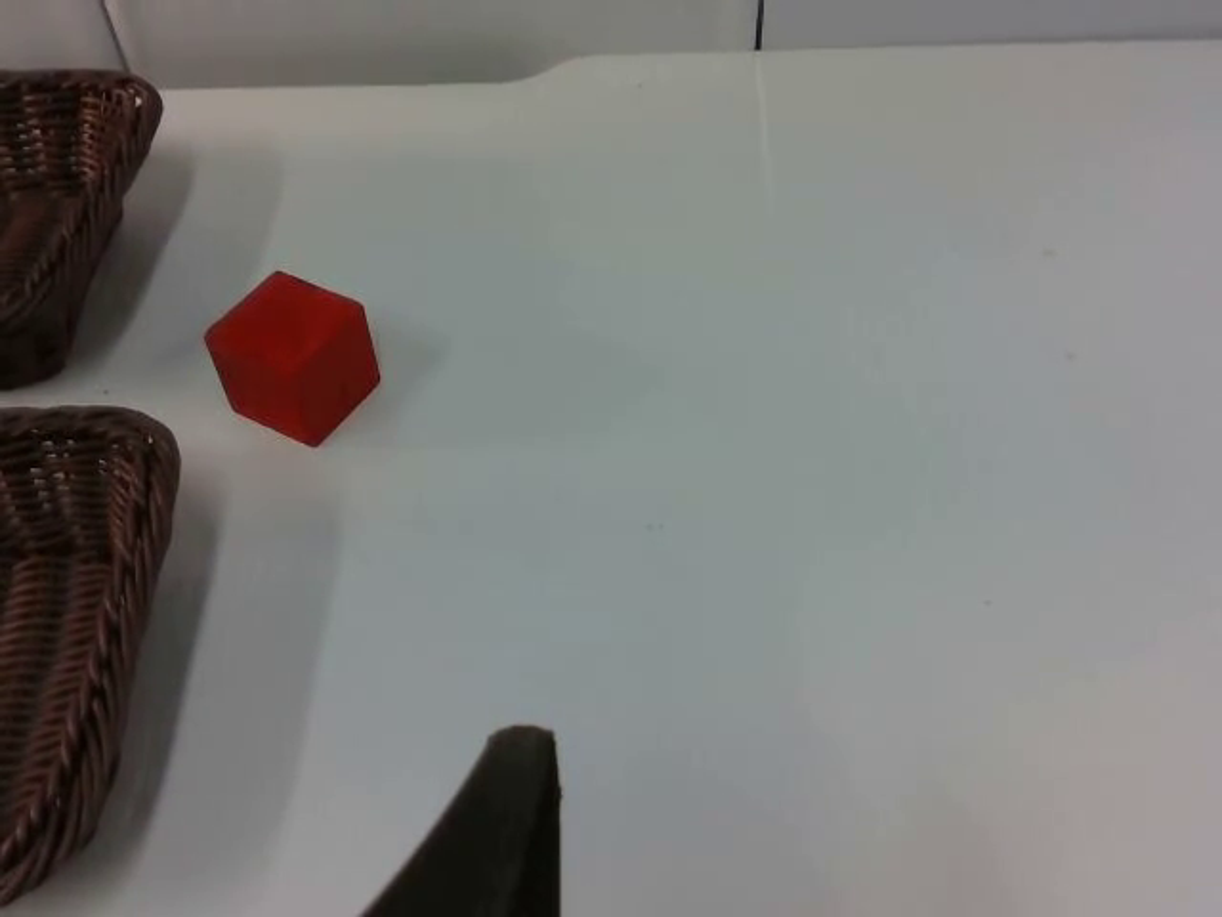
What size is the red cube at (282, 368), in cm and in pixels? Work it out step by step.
Actual size ≈ 7.5 cm
Opposite edges: (239, 412), (352, 298)
Size in the image = √((352 - 239)² + (412 - 298)²) = 161 px
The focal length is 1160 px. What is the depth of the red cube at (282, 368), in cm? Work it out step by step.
Depth = focal length × actual size / size in the image = 1160 × 7.5 / 161 = 54.0 cm
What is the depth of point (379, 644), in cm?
45.7
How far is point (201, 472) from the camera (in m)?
0.518
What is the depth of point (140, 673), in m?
0.452
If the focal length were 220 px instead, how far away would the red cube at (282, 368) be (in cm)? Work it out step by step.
Depth = focal length × actual size / size in the image = 220 × 7.5 / 161 = 10.2 cm
